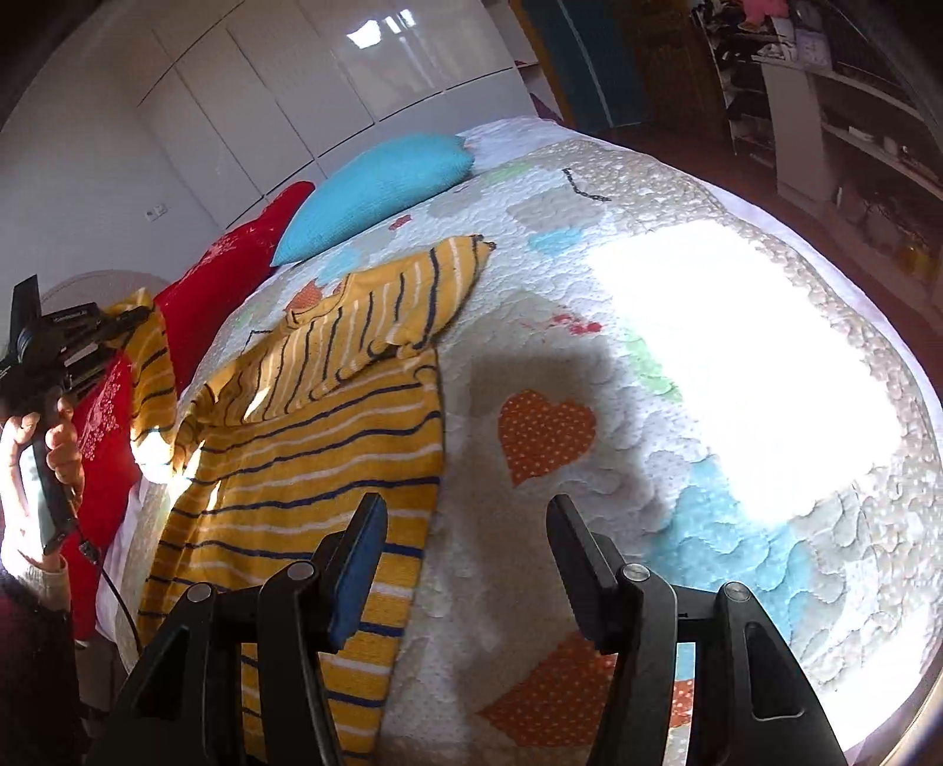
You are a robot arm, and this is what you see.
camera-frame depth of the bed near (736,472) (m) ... 0.132
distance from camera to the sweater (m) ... 0.246
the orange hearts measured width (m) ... 0.054
